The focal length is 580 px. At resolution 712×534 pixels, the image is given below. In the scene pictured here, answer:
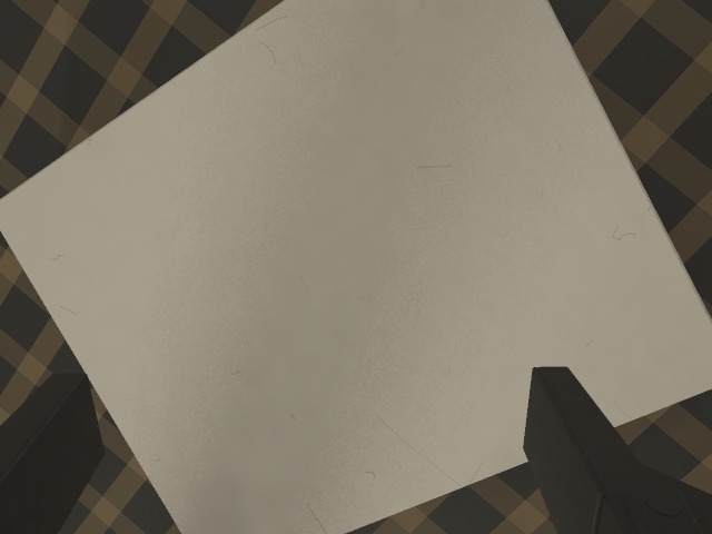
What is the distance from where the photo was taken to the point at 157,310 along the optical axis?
0.19 m

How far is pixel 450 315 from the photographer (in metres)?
0.17

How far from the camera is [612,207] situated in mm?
160

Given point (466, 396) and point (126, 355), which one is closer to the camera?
point (466, 396)

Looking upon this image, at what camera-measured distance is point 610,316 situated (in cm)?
16.5

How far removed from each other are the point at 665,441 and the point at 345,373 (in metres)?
0.12

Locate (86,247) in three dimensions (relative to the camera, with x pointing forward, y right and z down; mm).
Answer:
(195, -91, -7)

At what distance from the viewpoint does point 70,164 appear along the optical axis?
0.624ft

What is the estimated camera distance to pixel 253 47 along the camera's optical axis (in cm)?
17.1

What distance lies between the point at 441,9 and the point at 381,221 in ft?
0.20

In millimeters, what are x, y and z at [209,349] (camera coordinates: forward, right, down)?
(193, -49, 28)

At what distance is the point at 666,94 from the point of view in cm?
18.3

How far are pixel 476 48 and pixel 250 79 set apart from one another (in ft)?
0.22

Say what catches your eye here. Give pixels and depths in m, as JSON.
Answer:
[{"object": "box", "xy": [357, 261], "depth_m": 0.177}]

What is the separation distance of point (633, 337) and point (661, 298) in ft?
0.04

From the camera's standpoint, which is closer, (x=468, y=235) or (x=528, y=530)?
(x=468, y=235)

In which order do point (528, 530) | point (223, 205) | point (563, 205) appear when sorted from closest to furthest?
point (563, 205), point (223, 205), point (528, 530)

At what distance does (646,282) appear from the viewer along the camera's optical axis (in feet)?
0.53
